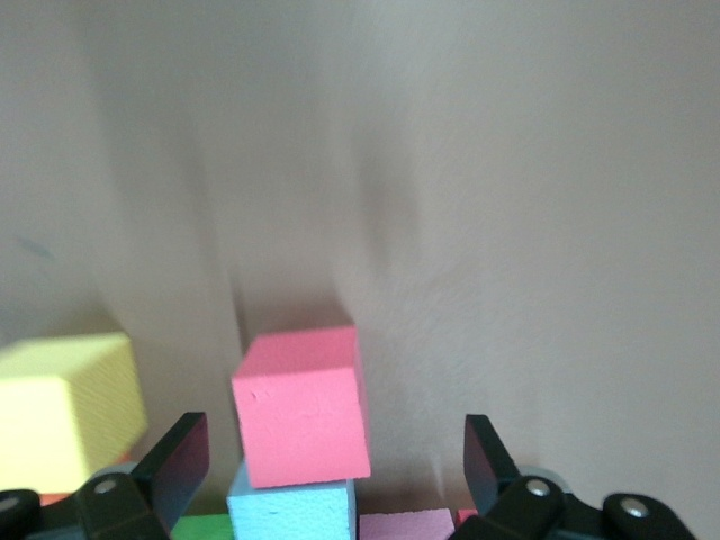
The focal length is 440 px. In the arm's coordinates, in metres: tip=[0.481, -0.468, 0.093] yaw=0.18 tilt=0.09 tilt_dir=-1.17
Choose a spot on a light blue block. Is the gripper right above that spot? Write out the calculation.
Light blue block: pixel (313, 511)
Where the gripper would land: (339, 388)
Offset right in the picture ≈ -0.016 m
Offset up in the picture ≈ -0.064 m
Picture right, in the arm's axes = (cos(yaw), sin(yaw)) = (cos(0.18), sin(0.18)) = (0.984, 0.179)
Picture up, in the arm's axes = (-sin(yaw), cos(yaw)) = (-0.179, 0.984)
Move = offset right × picture right + offset up × picture up = -0.016 × (0.984, 0.179) + (-0.064) × (-0.179, 0.984) = (-0.004, -0.066) m
New position = tip + move = (0.481, -0.468) + (-0.004, -0.066) = (0.477, -0.534) m
Length of the move = √((-0.004)² + (-0.066)²) = 0.066 m
Lined up (within 0.02 m)? 0.066 ≥ 0.02, so no
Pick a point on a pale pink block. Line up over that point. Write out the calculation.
Pale pink block: pixel (431, 523)
Where the gripper would land: (339, 388)
Offset right in the picture ≈ 0.054 m
Offset up in the picture ≈ -0.118 m
Picture right, in the arm's axes = (cos(yaw), sin(yaw)) = (cos(0.18), sin(0.18)) = (0.984, 0.179)
Picture up, in the arm's axes = (-sin(yaw), cos(yaw)) = (-0.179, 0.984)
Move = offset right × picture right + offset up × picture up = 0.054 × (0.984, 0.179) + (-0.118) × (-0.179, 0.984) = (0.074, -0.106) m
New position = tip + move = (0.481, -0.468) + (0.074, -0.106) = (0.555, -0.574) m
Length of the move = √(0.074² + (-0.106)²) = 0.129 m
Already lined up (within 0.02 m)? 0.129 ≥ 0.02, so no
